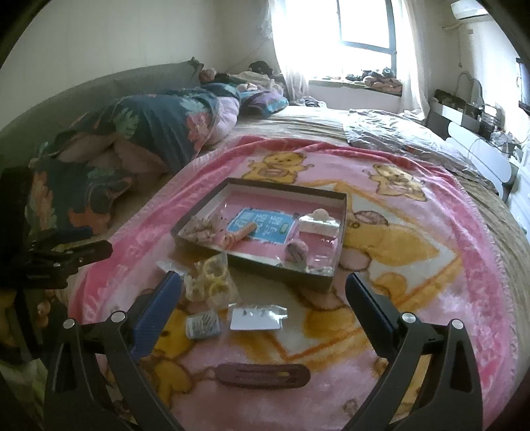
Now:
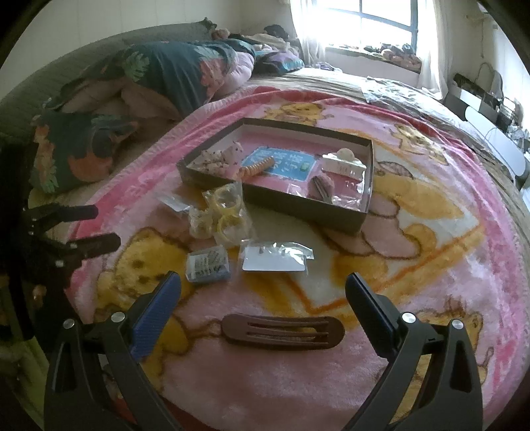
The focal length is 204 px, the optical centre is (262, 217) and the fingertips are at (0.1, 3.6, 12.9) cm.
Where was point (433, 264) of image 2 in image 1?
[402, 309]
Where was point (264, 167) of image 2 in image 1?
[247, 232]
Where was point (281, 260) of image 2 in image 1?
[261, 320]
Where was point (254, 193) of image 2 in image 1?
[237, 262]
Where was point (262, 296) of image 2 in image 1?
[246, 349]
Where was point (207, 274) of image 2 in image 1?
[202, 332]
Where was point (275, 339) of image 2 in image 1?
[258, 381]
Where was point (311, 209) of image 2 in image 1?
[286, 274]
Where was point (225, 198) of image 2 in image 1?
[213, 268]
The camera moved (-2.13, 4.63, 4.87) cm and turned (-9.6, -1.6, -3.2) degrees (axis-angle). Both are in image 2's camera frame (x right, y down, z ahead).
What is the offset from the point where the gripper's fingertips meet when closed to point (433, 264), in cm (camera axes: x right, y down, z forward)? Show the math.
Match in image 1: (402, 309)
Lens distortion: too large to triangulate
Depth by eye ~ 19.7 cm
Right of the camera ~ 23.1 cm
Down from the camera ~ 6.3 cm
Offset = (right, down, depth) - fingertips = (23.1, 6.3, 19.7) - (0.1, 3.6, 12.9) = (23.0, 2.7, 6.8) cm
Between the fingers? no
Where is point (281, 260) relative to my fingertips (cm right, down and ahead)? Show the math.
Match in image 1: (261, 320)
Lens distortion: too large to triangulate
Depth by eye ~ 21.0 cm
Right of the camera = (x - centre x) * depth / focal length = (281 - 262) * 21.0 / 204 = 2.0 cm
Down from the camera = (y - centre y) * depth / focal length = (260 - 217) * 21.0 / 204 = 4.4 cm
Offset = (right, down, depth) - fingertips = (2.0, 4.4, 21.0) - (0.1, 3.6, 12.9) = (1.9, 0.8, 8.1) cm
Between the fingers? no
